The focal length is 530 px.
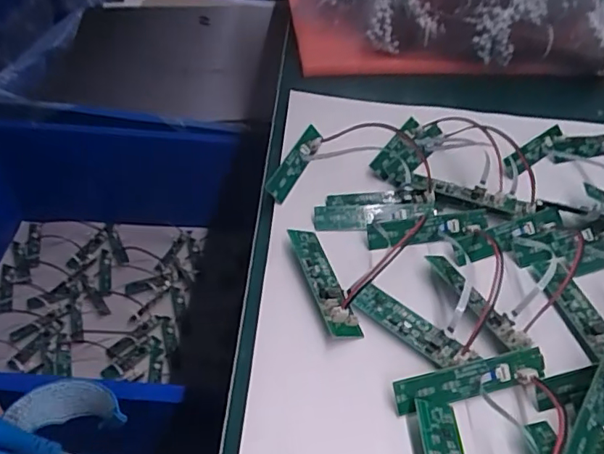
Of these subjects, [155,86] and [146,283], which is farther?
[155,86]

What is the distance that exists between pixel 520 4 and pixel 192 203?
52.5cm

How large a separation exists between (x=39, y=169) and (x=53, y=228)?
0.10 metres

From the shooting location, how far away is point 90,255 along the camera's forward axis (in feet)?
2.65

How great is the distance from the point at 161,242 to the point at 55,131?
224 mm

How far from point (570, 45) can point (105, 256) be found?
0.66 m

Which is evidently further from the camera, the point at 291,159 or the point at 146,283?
the point at 146,283

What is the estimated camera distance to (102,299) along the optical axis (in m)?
0.74

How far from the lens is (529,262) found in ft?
1.16

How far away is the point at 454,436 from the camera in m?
0.26

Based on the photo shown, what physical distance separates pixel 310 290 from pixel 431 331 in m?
0.07

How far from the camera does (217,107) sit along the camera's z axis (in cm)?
101.1

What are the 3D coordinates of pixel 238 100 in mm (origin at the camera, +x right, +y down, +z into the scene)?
(-117, -234, 993)

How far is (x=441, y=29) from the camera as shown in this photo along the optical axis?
55.3 cm

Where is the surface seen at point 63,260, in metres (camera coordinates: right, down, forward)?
(-0.367, 0.052, 0.812)

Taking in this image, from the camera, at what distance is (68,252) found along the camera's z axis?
0.82 m

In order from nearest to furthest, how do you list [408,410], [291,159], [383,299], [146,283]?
[408,410], [383,299], [291,159], [146,283]

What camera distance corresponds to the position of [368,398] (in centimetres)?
27.0

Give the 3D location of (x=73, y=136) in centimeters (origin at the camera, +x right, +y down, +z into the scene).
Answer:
(-33.3, -13.1, 77.2)

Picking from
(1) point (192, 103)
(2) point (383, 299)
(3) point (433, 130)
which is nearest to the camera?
(2) point (383, 299)

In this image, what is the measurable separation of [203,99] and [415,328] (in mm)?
784

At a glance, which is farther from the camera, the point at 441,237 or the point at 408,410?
the point at 441,237

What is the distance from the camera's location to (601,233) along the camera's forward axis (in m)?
0.37
